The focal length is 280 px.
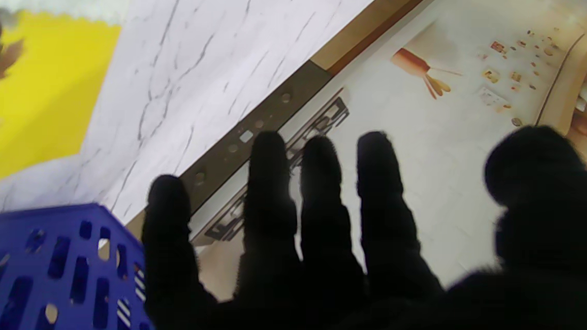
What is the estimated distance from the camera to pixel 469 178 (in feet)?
1.552

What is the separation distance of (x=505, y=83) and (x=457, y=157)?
0.172 meters

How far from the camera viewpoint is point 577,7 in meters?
0.552

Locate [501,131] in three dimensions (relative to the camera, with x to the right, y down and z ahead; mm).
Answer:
(353, -58, 488)

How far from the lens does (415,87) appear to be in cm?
50.4

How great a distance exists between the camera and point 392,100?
49.9cm

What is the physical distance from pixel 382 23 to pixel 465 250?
0.416 metres

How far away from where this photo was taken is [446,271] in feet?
1.453

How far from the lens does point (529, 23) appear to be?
0.551 m

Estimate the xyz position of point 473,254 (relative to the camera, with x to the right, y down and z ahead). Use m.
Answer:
(0.281, 0.140, 0.450)

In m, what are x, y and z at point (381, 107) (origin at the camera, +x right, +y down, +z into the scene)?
(0.152, -0.100, 0.496)

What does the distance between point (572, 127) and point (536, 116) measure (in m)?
0.056

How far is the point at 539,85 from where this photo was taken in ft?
1.680

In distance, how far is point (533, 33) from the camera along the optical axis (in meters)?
0.545

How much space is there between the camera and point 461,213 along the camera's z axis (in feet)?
1.519

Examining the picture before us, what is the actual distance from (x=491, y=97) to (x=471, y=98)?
1.43 inches

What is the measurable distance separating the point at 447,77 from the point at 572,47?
0.839 feet

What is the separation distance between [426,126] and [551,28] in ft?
1.106
